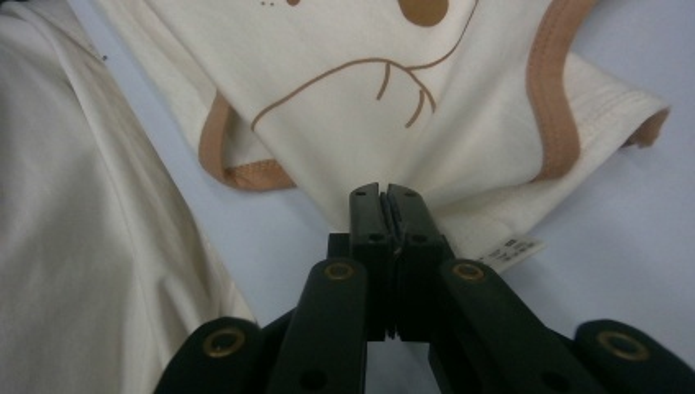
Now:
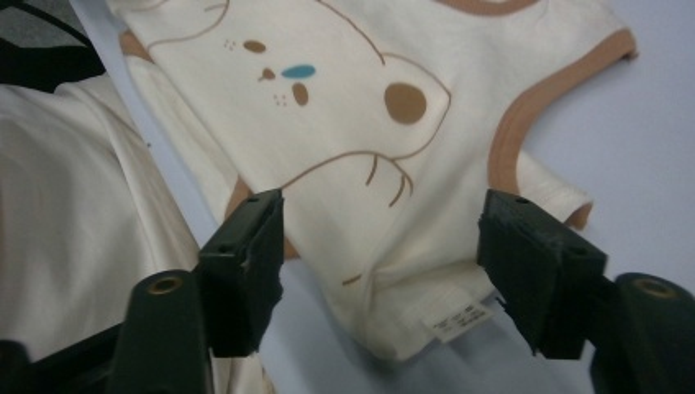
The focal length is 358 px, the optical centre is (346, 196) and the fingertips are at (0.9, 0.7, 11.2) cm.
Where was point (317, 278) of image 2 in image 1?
[321, 210]
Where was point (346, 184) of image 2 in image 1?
[352, 100]
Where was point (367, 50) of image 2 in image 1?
out of view
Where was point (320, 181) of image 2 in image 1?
[319, 97]
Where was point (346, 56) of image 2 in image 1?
out of view
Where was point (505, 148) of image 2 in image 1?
[549, 51]
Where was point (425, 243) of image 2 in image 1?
[451, 169]
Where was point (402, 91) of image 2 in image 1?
out of view
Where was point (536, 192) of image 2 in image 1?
[593, 101]
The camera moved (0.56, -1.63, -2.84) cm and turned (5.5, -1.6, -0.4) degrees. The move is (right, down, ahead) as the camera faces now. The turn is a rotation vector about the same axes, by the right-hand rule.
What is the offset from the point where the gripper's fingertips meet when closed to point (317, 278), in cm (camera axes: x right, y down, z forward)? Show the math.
In image 1: (321, 210)
Lens distortion: small
Without the rotation = (321, 210) rotated by (-5.5, 1.6, 0.4) degrees = (331, 244)
Disparity in y = 244 - 278 = -34 px
Pixels from centre = 244 - 196 = 48 px
Depth = (focal length * move down - pixels from centre * move ahead) / disparity = (358 * (-1.63) - 48 * (-2.84)) / (-34) = (-583.54 - (-136.32)) / (-34) = -447.22 / (-34) = 13.2 cm
Right of the camera = (x - centre x) * depth / focal length = (317 - 346) * 13.2 / 358 = -1.1 cm
Down from the camera = (y - centre y) * depth / focal length = (278 - 196) * 13.2 / 358 = 3.0 cm
Offset = (right, down, depth) - fingertips = (-1.1, 3.0, 13.2) - (0.9, 0.7, 11.2) = (-2.0, 2.3, 2.0) cm
Would the fingertips close on that exact spot? no
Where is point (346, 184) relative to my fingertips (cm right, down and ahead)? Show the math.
In image 1: (352, 100)
Lens distortion: small
Without the rotation = (352, 100) rotated by (-5.5, 1.6, 0.4) degrees = (362, 136)
Disparity in y = 136 - 184 = -48 px
Pixels from centre = 136 - 196 = -60 px
Depth = (focal length * move down - pixels from centre * move ahead) / disparity = (358 * (-1.63) - (-60) * (-2.84)) / (-48) = (-583.54 - 170.4) / (-48) = -753.94 / (-48) = 15.7 cm
Right of the camera = (x - centre x) * depth / focal length = (346 - 346) * 15.7 / 358 = 0.0 cm
Down from the camera = (y - centre y) * depth / focal length = (184 - 196) * 15.7 / 358 = -0.5 cm
Offset = (right, down, depth) - fingertips = (0.0, -0.5, 15.7) - (0.9, 0.7, 11.2) = (-0.9, -1.2, 4.5) cm
Would the fingertips close on that exact spot? no
